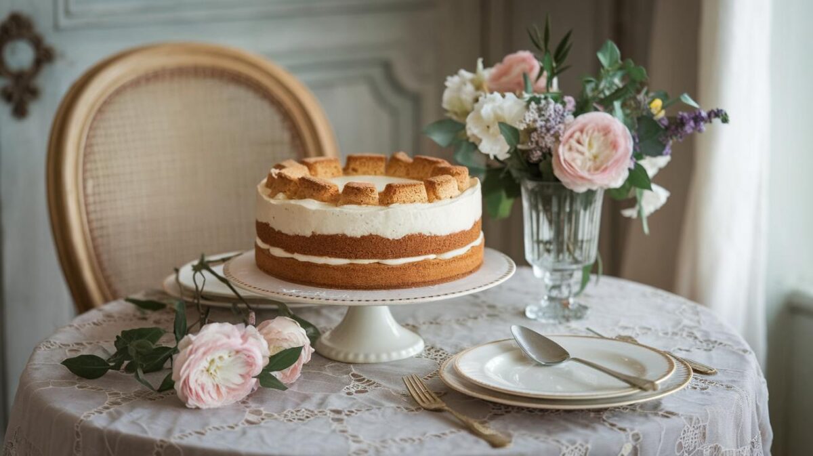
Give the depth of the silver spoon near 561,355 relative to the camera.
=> Looks like 129.0 cm.
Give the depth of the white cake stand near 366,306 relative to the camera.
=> Looks like 137.0 cm.
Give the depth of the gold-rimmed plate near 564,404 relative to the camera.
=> Looks like 119.5 cm.
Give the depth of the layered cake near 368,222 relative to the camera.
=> Looks like 130.9 cm.
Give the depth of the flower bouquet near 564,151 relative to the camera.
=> Looks like 139.4 cm.
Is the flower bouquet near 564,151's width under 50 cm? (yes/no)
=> yes
